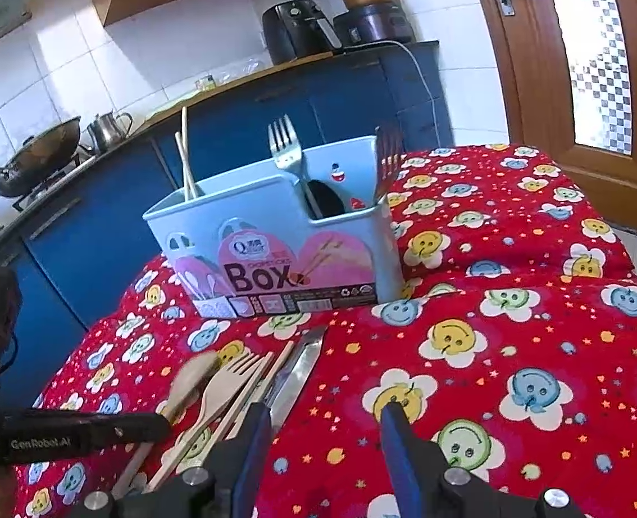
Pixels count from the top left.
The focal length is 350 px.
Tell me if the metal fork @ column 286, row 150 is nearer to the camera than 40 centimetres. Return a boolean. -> True
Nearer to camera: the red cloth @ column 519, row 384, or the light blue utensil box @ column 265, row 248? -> red cloth
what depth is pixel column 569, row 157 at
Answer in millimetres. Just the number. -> 1109
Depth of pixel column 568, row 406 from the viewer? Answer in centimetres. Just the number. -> 12.4
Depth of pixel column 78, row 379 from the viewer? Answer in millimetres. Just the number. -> 295
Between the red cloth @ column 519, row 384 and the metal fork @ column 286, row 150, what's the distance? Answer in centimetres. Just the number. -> 22.8
